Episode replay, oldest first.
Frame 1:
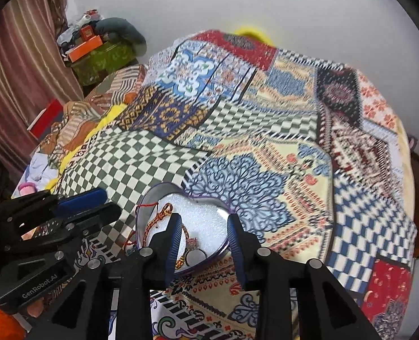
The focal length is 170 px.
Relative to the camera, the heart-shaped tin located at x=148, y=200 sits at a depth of 175 millimeters.
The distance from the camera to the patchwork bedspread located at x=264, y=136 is 240 millimeters.
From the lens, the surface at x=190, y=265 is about 135 millimeters away.
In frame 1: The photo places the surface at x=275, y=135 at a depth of 239 millimeters.
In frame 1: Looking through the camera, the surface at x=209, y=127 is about 307 millimeters away.
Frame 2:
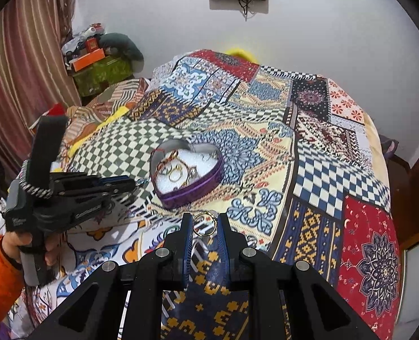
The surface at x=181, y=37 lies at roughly 1086 millimeters from the camera.
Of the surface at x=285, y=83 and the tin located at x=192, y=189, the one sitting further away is the surface at x=285, y=83.
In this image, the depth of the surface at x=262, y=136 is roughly 280 millimeters.
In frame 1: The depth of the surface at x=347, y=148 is 219 millimeters.
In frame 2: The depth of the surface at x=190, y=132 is 327 millimeters.
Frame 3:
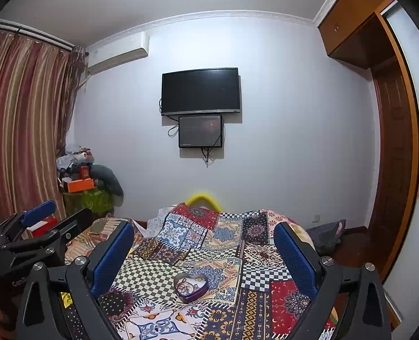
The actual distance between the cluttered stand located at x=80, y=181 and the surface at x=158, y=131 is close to 897 millimeters.
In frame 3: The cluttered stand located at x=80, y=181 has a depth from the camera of 1291 millimeters.
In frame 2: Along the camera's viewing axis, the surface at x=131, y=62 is 1334 millimeters out.
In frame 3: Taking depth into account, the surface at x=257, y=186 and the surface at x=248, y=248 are 999 millimeters apart.
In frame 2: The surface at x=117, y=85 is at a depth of 906 millimeters.
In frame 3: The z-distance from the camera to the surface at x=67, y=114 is 1581 millimeters.
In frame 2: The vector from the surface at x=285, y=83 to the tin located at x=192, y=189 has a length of 577 millimeters.
